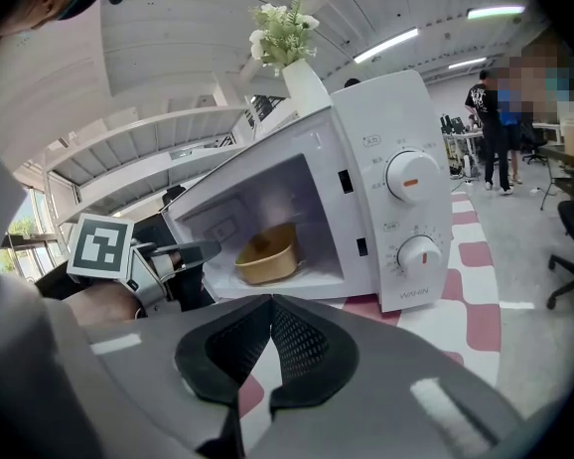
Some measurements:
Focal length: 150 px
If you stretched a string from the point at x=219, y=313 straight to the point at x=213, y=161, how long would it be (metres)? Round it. 1.52
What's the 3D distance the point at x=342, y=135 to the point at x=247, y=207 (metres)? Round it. 0.42
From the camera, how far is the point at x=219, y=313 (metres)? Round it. 0.07
